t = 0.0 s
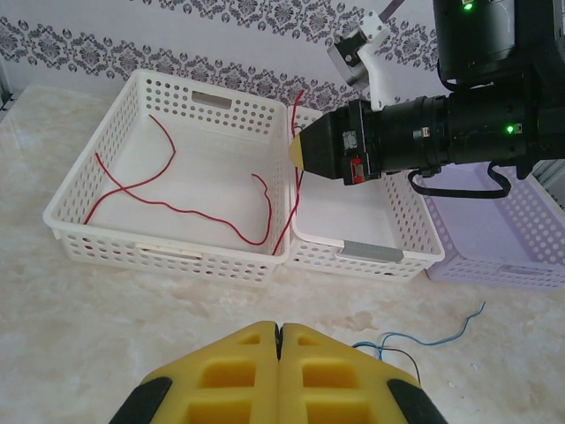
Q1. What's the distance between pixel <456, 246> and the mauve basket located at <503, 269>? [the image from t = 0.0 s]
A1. about 9.7 cm

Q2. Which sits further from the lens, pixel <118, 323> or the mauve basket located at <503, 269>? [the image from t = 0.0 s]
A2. the mauve basket located at <503, 269>

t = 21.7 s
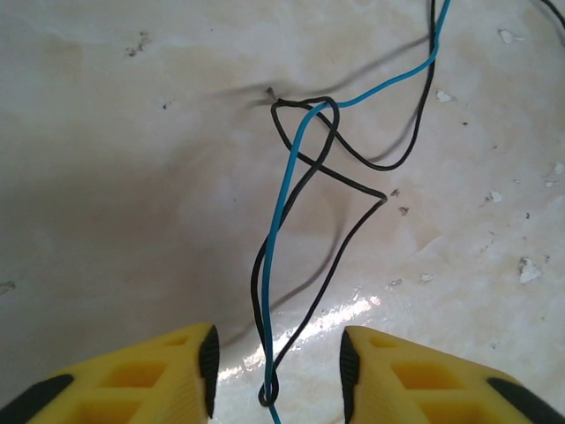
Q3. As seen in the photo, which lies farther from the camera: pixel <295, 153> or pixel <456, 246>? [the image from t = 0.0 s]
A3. pixel <456, 246>

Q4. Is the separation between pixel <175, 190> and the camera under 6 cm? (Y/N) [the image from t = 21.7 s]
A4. N

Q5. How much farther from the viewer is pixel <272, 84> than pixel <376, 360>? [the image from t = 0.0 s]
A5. about 57.5 cm

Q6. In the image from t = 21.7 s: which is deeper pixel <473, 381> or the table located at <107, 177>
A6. the table located at <107, 177>

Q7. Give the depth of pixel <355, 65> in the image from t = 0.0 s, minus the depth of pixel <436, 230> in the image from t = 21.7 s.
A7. 13.9 cm

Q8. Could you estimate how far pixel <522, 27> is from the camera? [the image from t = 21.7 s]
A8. about 17.0 cm

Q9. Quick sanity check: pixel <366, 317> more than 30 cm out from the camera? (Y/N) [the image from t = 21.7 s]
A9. N

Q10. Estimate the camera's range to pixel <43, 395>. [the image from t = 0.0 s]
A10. about 31.1 cm

